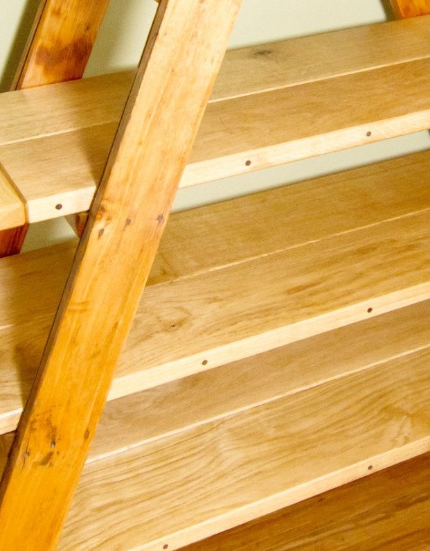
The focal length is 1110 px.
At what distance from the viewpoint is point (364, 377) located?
66.9 inches

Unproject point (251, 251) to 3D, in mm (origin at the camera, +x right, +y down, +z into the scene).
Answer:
(52, -34, 1595)

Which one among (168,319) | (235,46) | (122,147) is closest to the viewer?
(122,147)

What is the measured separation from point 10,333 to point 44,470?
0.20m

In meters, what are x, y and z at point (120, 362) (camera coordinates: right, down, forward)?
(-0.11, 0.10, 1.38)

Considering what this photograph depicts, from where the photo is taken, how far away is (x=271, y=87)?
4.83 feet

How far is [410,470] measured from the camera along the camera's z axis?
193 cm

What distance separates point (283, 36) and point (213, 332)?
60cm

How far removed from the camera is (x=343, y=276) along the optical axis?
4.97 feet

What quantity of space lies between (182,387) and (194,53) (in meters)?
0.64

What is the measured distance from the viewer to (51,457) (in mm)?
1338

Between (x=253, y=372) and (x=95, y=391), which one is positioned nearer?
(x=95, y=391)

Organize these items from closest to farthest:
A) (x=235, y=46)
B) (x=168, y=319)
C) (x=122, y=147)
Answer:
(x=122, y=147) → (x=168, y=319) → (x=235, y=46)

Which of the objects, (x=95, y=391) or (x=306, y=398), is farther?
(x=306, y=398)

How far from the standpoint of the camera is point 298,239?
5.31 feet

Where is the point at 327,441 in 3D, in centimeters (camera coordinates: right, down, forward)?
(16, 23, 159)

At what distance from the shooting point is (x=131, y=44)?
1672 mm

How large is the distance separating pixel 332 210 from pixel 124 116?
583 millimetres

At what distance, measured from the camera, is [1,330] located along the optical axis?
57.7 inches

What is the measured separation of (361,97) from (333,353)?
47cm

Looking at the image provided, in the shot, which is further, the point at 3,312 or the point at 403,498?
the point at 403,498

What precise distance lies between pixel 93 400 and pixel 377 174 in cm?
70

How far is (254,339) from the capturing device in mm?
1409
